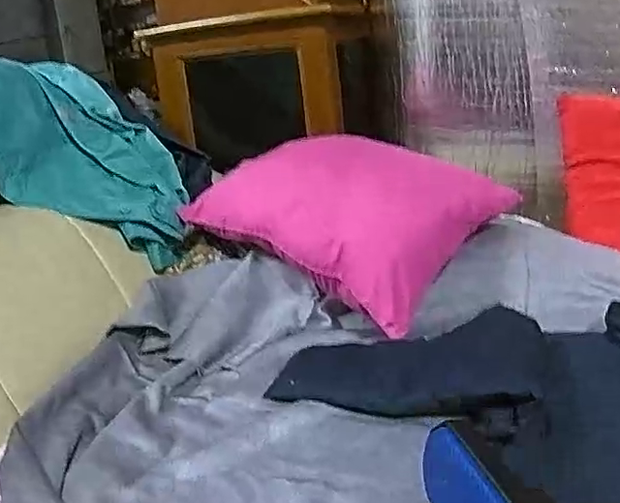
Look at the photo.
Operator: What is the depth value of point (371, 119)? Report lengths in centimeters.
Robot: 129.2 centimetres
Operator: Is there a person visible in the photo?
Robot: No, there is no person visible in the photo.
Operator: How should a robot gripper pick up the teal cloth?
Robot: The gripper should pinch a loose fold of the teal cloth and lift it slowly so that it does not snag or drag other items.
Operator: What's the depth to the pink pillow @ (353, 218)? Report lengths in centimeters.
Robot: 75.5 centimetres
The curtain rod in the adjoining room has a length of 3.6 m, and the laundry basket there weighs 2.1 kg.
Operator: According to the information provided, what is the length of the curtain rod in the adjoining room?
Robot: It is 3.6 m.
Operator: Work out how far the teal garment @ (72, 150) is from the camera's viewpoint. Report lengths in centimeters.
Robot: 86.7 centimetres
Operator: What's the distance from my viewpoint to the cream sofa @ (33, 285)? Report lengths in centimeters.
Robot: 68.0 centimetres
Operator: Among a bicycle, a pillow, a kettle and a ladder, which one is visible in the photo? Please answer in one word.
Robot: Pillow
